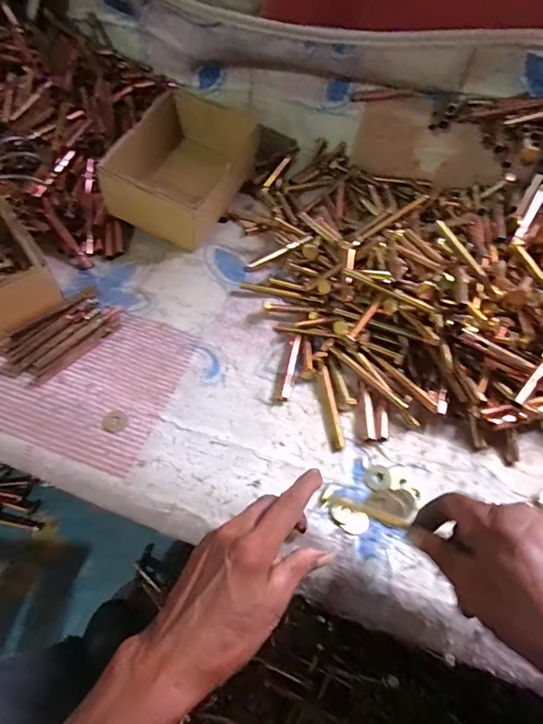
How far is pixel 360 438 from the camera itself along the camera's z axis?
0.422 meters

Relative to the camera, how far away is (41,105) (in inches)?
23.42

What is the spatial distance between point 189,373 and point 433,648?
1.062ft

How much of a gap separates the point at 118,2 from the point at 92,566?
920 mm

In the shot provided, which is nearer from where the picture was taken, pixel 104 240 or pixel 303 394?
pixel 303 394

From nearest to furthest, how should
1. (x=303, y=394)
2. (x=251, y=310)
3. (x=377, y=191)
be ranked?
(x=303, y=394)
(x=251, y=310)
(x=377, y=191)

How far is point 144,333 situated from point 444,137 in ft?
1.546

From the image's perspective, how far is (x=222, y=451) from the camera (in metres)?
0.406

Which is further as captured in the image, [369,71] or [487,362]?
[369,71]

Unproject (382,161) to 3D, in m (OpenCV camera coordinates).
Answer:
(0.167, -0.303, 0.642)

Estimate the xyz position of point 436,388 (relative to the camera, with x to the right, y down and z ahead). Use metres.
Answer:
(0.167, 0.027, 0.432)

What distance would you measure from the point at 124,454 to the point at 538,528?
329mm

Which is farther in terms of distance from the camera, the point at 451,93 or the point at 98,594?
the point at 98,594

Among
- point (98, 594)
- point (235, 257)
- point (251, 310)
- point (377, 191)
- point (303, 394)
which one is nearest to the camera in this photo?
point (303, 394)

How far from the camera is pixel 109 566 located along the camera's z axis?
2.549 ft

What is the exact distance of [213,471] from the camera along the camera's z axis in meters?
0.394

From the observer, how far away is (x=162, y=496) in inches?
15.02

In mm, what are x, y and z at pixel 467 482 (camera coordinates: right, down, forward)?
(183, 113, 398)

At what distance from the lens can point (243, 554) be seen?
273 millimetres

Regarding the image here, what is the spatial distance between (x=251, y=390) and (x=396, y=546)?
0.199 meters

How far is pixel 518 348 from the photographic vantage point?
0.417 metres

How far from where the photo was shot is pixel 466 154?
572 mm

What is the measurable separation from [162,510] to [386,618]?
0.206 m
